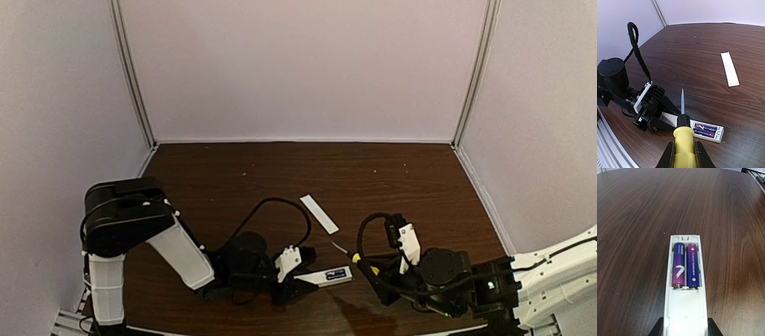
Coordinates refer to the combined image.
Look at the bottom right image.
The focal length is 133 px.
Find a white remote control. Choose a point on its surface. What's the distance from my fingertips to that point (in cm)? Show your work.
Where the fingertips would meet: at (685, 323), depth ≈ 9.3 cm
White remote control: at (685, 315), depth ≈ 8.2 cm
Ahead = object depth - fingertip depth = 8.2 - 9.3 = -1.1 cm
Right of the fingertips ≈ 0.0 cm
Down from the fingertips ≈ -1.4 cm
Straight-line distance = √(ahead² + right² + down²) = √((-1.1)² + 0.0² + (-1.4)²) = 1.8 cm
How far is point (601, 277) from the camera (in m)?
0.124
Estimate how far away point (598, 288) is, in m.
0.115
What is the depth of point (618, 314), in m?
0.100
